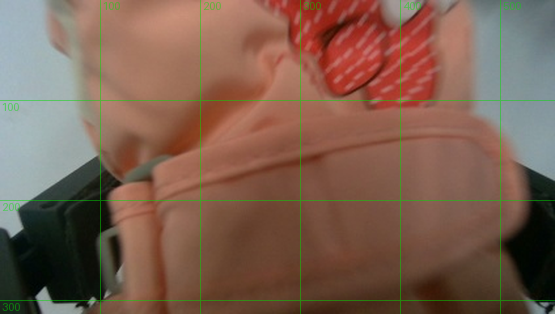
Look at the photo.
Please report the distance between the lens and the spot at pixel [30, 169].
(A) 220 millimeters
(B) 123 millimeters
B

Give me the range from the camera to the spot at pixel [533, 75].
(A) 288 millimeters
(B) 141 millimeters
B

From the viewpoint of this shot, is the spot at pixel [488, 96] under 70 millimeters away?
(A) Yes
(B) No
B

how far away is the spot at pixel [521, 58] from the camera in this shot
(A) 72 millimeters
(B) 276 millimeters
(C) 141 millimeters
C

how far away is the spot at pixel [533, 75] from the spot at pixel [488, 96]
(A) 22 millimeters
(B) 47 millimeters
A

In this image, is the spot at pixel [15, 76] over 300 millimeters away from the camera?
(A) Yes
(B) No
B

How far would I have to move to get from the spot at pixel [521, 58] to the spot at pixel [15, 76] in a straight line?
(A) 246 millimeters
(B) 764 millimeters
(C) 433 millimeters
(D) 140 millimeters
A

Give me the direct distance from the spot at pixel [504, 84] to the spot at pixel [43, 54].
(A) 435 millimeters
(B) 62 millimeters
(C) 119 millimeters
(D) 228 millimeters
D

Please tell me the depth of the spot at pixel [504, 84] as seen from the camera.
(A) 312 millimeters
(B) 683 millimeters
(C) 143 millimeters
C

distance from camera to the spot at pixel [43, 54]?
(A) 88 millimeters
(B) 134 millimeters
B

